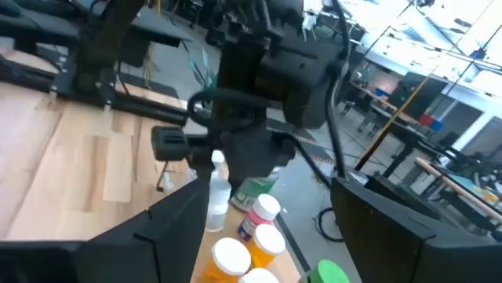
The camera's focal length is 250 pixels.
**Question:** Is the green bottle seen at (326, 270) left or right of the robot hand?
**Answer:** Right, that's it.

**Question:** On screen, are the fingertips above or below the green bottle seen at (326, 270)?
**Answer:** In the image, the fingertips are above the green bottle seen at (326, 270).

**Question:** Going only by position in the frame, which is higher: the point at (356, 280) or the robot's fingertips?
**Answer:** The robot's fingertips are higher in the frame.

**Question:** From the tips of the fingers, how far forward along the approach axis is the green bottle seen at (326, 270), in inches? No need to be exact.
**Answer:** 5in along the approach axis.

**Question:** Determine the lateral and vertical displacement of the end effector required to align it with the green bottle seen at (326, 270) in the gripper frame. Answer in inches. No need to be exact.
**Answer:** Go 3in right and 7in down.

